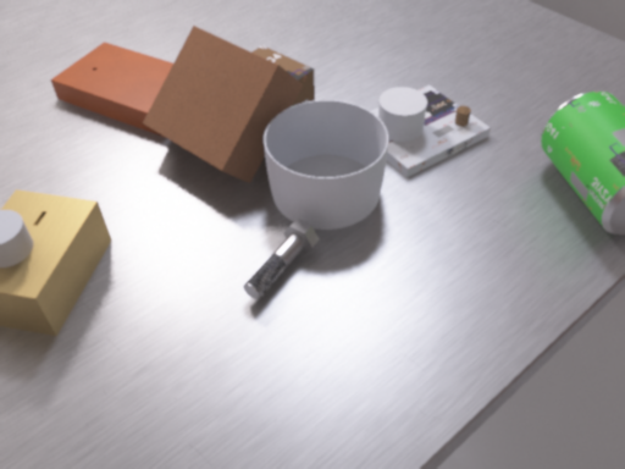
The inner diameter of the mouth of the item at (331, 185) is 10 cm.
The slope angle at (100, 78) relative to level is 0 degrees.
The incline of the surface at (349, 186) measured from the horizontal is 89 degrees.
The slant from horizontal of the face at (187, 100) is 40 degrees.
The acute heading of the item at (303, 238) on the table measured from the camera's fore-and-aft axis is 35 degrees.
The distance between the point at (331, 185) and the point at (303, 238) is 5 cm.
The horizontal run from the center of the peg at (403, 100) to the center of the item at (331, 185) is 11 cm.
